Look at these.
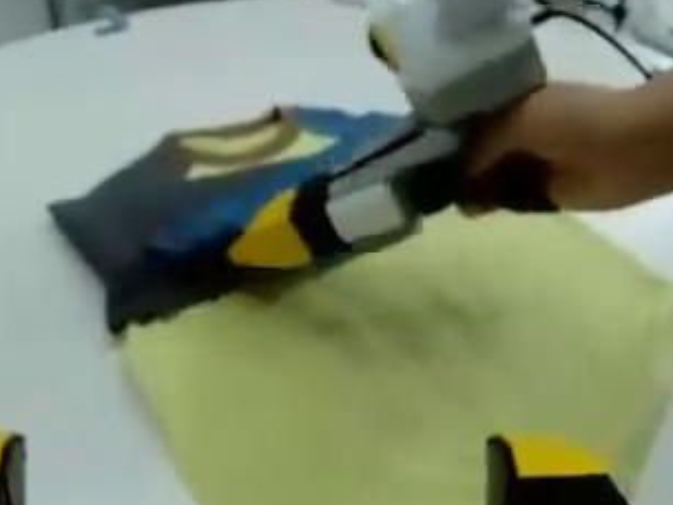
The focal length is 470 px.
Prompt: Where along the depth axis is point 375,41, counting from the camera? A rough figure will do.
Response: 21 cm

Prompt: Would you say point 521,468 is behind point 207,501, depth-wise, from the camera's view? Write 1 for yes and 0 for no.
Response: 0

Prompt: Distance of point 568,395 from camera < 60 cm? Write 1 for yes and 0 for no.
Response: 1

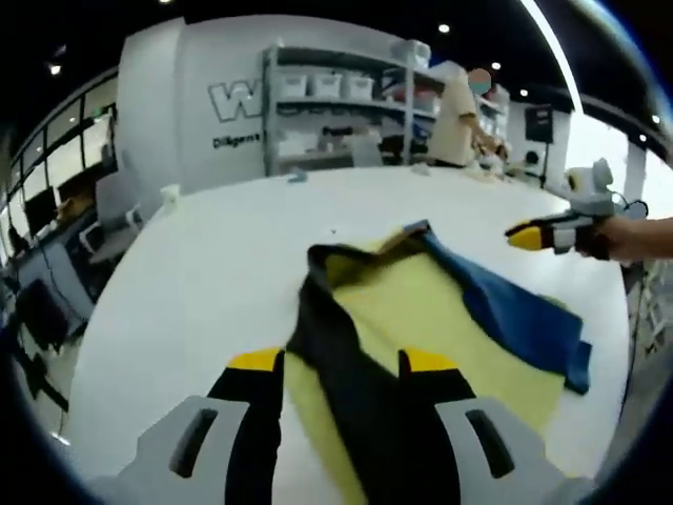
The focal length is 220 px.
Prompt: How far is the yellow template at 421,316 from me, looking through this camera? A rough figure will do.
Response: 24 cm

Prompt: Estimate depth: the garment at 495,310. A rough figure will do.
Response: 21 cm

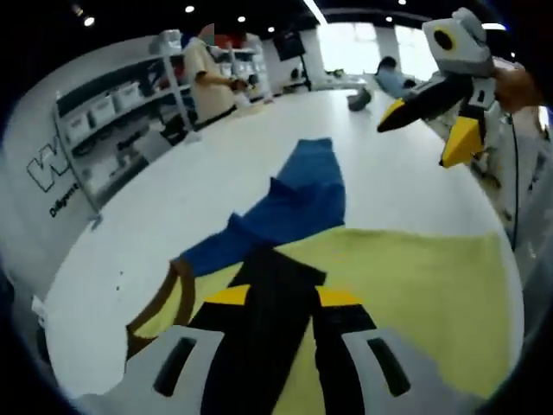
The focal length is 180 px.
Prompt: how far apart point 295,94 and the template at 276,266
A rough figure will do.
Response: 168 cm

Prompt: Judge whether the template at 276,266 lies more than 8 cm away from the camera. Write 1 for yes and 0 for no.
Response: 1

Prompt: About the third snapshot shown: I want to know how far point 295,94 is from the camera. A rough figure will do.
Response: 145 cm

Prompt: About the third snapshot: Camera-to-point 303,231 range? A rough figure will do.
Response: 22 cm

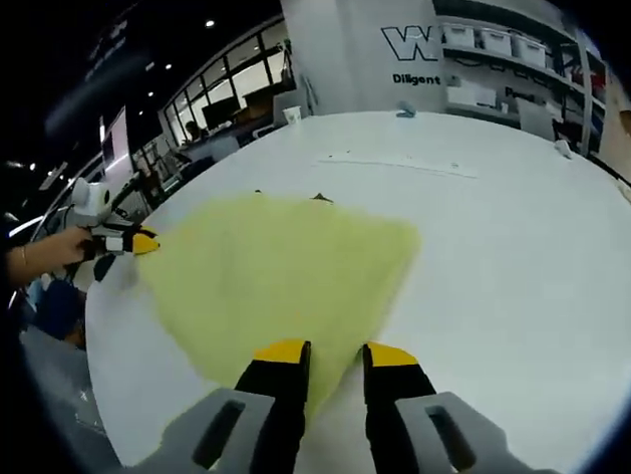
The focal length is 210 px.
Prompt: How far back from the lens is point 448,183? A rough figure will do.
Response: 24 cm

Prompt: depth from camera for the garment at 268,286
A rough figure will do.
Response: 17 cm

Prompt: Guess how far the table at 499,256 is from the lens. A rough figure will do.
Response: 14 cm

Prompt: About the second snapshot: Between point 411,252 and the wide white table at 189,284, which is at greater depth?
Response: point 411,252

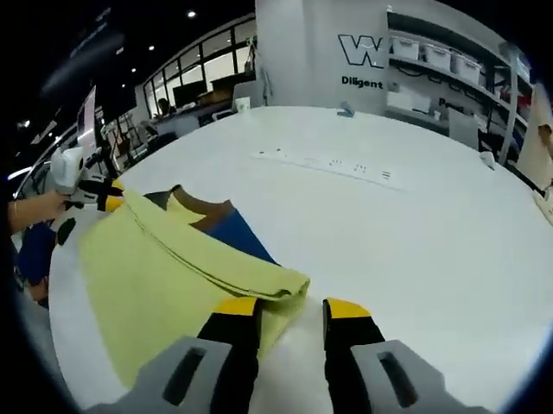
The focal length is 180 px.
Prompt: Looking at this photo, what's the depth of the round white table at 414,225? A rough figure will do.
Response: 17 cm

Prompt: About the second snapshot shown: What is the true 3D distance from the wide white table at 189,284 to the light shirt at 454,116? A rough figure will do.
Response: 161 cm

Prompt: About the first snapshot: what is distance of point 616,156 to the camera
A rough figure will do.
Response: 18 cm

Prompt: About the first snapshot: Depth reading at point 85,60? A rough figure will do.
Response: 62 cm

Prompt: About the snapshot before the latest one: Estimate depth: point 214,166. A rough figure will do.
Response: 65 cm

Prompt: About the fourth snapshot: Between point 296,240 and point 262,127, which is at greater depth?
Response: point 262,127

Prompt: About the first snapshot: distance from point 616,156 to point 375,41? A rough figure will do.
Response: 12 cm

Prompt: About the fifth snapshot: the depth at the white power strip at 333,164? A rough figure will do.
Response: 29 cm

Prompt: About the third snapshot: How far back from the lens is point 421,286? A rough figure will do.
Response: 13 cm

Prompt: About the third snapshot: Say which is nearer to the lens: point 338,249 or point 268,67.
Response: point 338,249

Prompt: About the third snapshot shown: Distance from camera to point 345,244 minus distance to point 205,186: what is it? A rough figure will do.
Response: -19 cm

